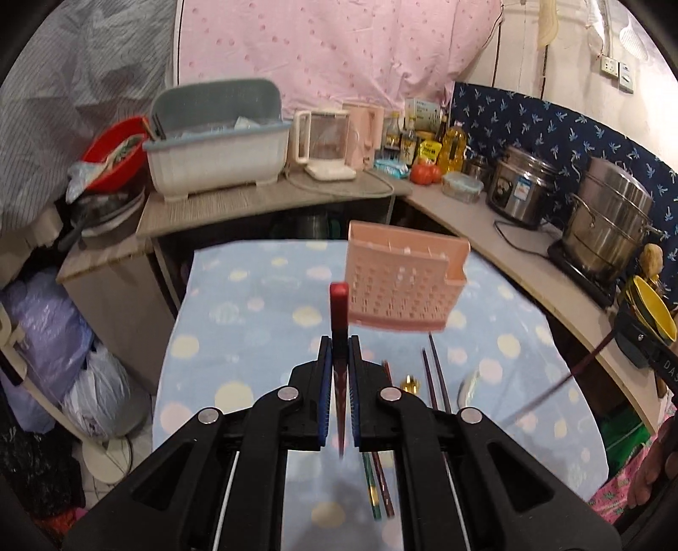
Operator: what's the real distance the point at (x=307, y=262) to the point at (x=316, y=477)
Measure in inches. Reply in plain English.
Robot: Around 15.5 inches.
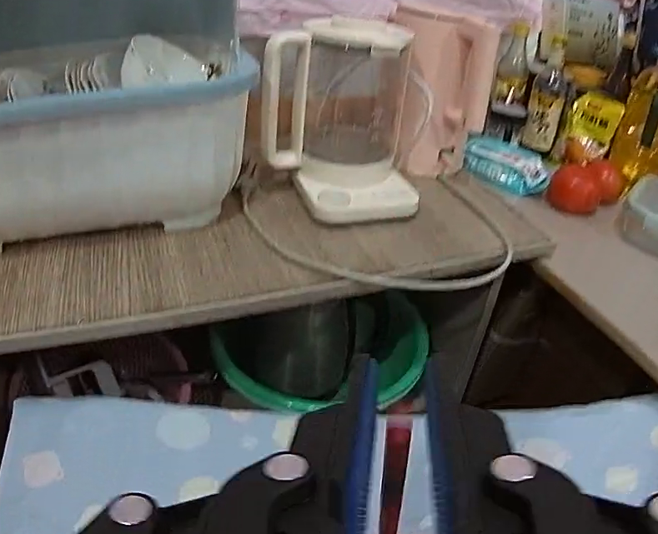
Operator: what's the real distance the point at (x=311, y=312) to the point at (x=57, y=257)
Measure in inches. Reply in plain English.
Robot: Around 13.7 inches.
